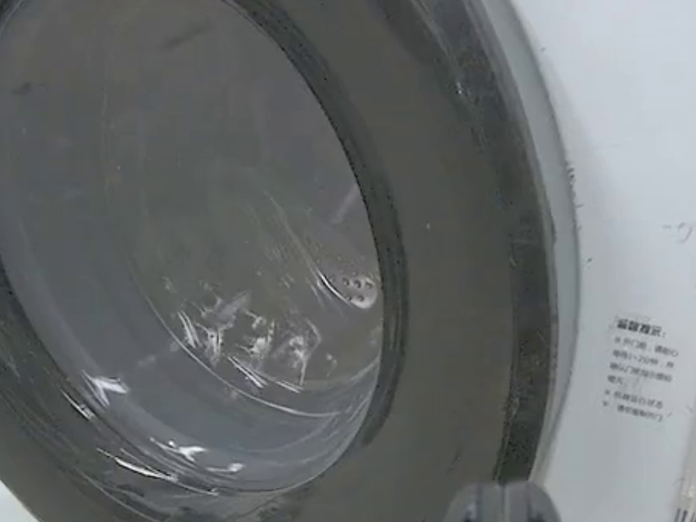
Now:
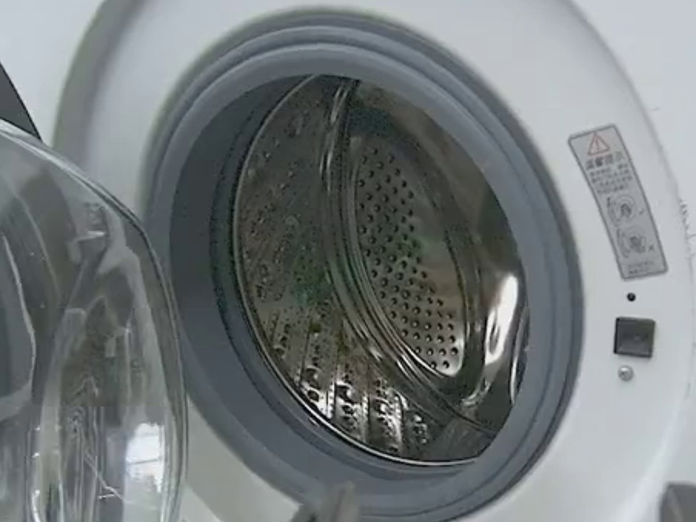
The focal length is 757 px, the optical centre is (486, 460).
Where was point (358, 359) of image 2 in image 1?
[268, 285]
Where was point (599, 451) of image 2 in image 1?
hidden
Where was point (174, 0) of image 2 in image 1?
out of view
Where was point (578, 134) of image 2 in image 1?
hidden
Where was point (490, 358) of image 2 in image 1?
hidden
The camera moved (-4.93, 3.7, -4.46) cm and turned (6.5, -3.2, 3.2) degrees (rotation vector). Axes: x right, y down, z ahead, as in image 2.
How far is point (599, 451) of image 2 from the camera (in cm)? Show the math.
Same point in image 1: hidden, so can't triangulate
Depth by eye ~ 46.3 cm
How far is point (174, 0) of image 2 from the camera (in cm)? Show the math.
Same point in image 1: out of view, so can't triangulate
Depth by eye ~ 45.7 cm
